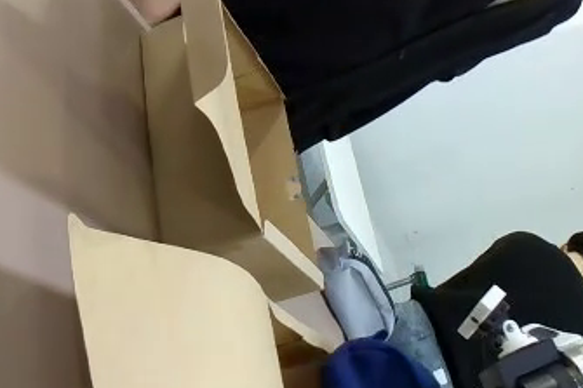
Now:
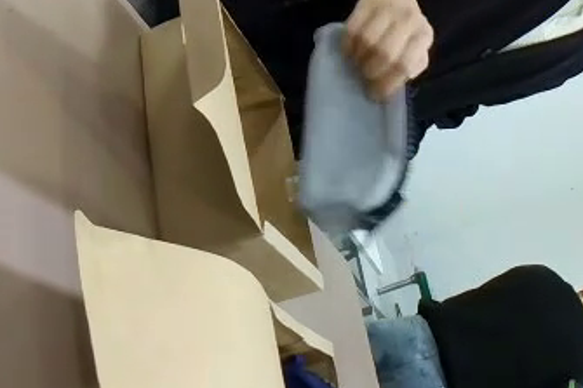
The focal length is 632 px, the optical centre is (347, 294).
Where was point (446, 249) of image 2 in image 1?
[445, 247]
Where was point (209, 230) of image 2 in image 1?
[209, 228]
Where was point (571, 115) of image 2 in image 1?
[572, 114]
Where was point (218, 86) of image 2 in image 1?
[219, 85]
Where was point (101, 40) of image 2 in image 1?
[103, 39]
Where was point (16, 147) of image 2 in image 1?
[16, 146]
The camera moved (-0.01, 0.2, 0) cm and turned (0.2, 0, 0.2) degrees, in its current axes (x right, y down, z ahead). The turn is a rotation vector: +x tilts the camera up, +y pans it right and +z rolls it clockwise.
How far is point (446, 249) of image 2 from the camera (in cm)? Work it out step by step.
Match in image 1: (445, 247)
Lens distortion: small
With the camera's turn undone = (445, 247) rotated by (-0.2, 0, -0.2) degrees = (445, 249)
Disparity in x = 445 - 446 = -1 px, too small to triangulate
Estimated depth ~ 403.0 cm
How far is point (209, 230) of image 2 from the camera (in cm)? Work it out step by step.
Match in image 1: (209, 228)
Lens distortion: small
With the camera's turn undone = (209, 228) rotated by (-0.2, 0, -0.2) degrees = (209, 231)
Disparity in y = 231 - 230 = 1 px, too small to triangulate
Estimated depth ~ 48.2 cm
